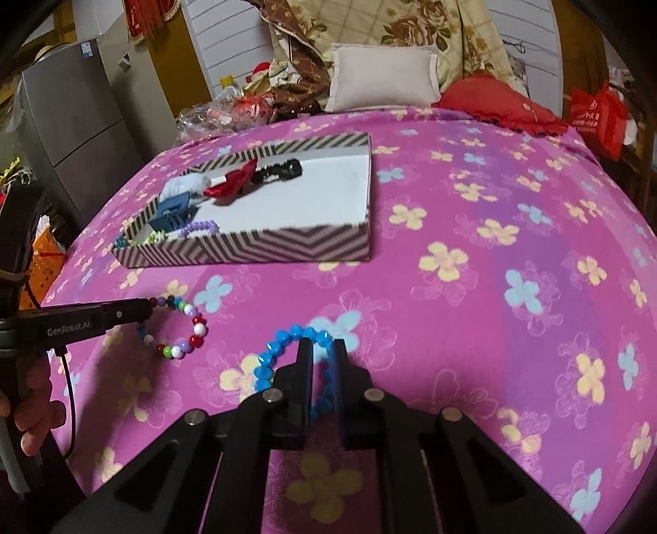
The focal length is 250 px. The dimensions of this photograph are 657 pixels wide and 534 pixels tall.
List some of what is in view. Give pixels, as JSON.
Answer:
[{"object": "blue bead bracelet", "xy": [275, 349]}, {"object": "grey fridge", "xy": [70, 118]}]

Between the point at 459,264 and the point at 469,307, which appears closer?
the point at 469,307

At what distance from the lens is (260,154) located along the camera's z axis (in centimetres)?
36.1

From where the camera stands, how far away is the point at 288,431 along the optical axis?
6.6 centimetres

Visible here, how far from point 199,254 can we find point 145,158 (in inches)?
75.49

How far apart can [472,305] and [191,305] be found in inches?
8.89

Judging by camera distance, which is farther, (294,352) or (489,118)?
(489,118)

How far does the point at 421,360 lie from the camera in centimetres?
13.4

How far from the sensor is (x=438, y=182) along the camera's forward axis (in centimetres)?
25.5

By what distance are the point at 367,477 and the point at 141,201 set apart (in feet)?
2.19

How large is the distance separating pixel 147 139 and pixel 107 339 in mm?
1868

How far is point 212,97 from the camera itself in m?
1.01

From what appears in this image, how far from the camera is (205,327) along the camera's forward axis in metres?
0.18

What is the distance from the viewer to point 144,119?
1.20m

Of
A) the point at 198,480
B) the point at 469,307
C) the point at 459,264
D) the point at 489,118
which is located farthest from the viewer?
the point at 489,118

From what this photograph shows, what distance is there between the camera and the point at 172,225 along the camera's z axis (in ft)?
0.99

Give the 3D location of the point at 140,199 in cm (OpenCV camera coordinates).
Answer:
(-45.5, -21.2, 50.8)

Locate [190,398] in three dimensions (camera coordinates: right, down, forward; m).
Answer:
(-0.088, 0.081, 0.145)
